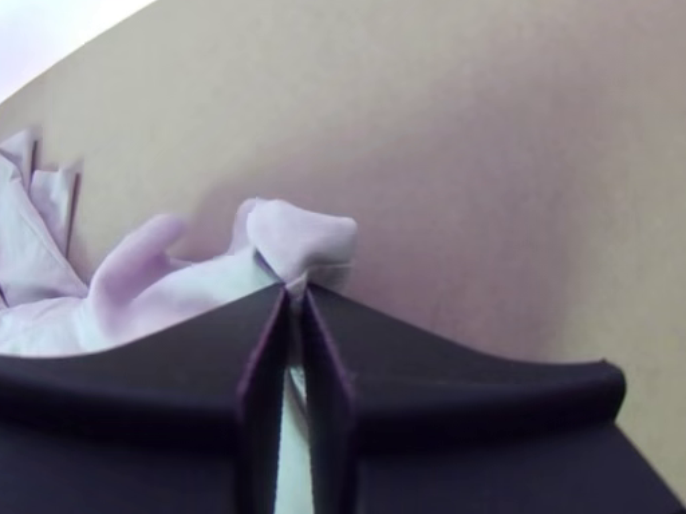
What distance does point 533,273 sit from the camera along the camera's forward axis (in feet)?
0.744

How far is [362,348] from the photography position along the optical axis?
0.065 metres

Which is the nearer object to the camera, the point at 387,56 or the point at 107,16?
the point at 387,56

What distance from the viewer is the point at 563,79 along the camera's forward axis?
237 millimetres

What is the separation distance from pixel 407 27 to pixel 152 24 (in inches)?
9.45

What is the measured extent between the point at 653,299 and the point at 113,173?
0.378m

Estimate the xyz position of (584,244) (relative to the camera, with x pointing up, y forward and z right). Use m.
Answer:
(0.002, 0.220, 0.128)

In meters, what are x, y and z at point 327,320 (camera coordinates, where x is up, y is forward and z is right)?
(-0.011, 0.079, -0.003)

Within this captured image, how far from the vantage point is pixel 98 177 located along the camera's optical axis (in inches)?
13.08

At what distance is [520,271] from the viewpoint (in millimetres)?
229

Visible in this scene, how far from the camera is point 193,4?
343mm

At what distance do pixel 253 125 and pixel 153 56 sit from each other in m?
0.139

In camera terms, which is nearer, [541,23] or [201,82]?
[541,23]

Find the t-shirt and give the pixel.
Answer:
(299, 240)

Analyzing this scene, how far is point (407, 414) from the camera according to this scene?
1.60 inches

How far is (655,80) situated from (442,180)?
0.152 metres

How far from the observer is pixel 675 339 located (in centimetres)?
19.5

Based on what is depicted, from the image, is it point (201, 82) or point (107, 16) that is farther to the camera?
point (107, 16)
